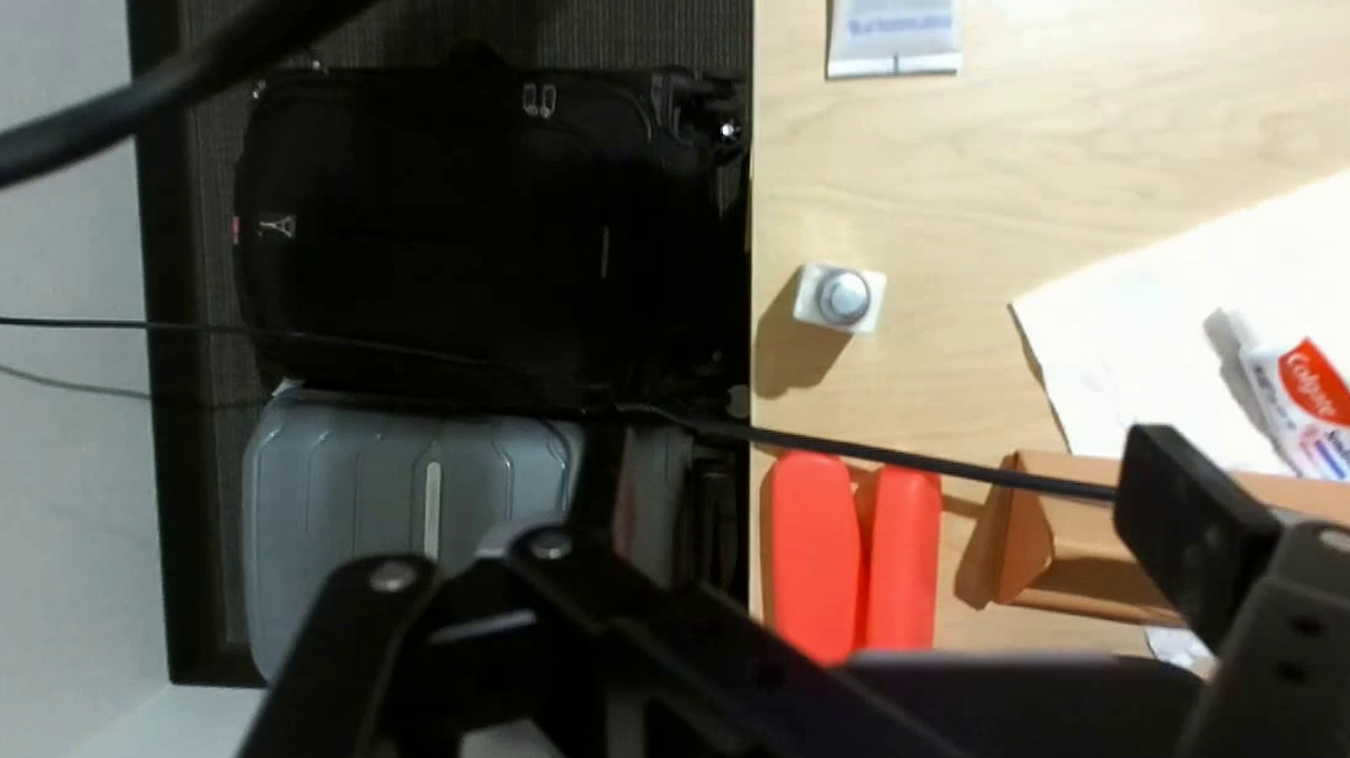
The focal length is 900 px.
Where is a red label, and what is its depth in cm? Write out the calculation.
Pixel: (1316, 386)
Edge pixels: (1291, 351), (1341, 425)
Apparent size = sqrt((1341 - 1291)**2 + (425 - 351)**2) = 89 px
Actual size ~ 3.8 cm
Depth = focal length * actual size / apparent size = 900 * 3.8 / 89 = 38.4 cm
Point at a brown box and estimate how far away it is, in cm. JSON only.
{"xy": [1054, 564], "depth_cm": 34.2}
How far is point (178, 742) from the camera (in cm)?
106.1
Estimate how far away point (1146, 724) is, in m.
0.088
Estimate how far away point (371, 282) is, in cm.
95.8
